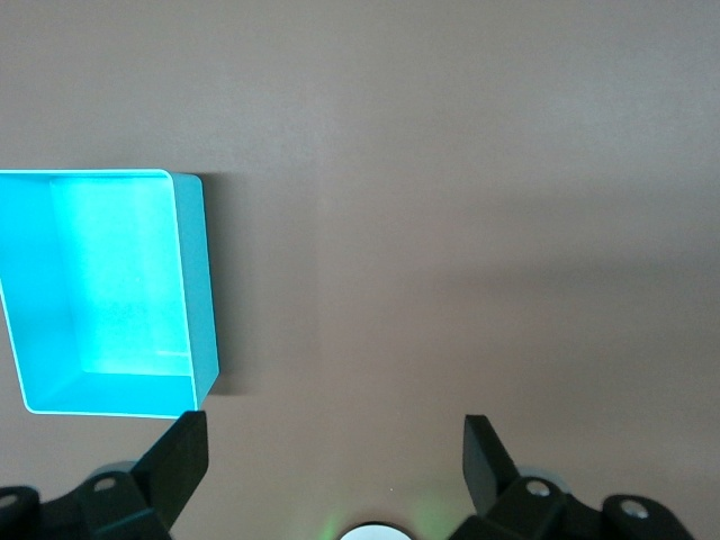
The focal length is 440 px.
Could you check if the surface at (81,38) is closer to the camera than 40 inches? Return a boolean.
True

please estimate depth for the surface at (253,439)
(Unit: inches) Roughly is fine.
27

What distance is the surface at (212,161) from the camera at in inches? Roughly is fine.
23

